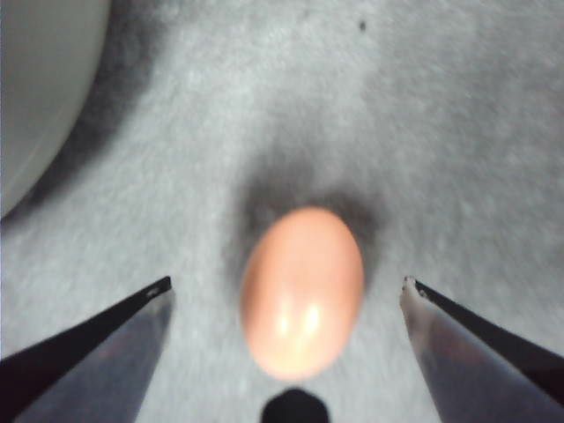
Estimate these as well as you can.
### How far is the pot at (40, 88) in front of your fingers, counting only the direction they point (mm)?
20 mm

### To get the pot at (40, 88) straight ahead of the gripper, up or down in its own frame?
up

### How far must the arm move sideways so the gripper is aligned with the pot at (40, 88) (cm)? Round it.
8 cm to the left

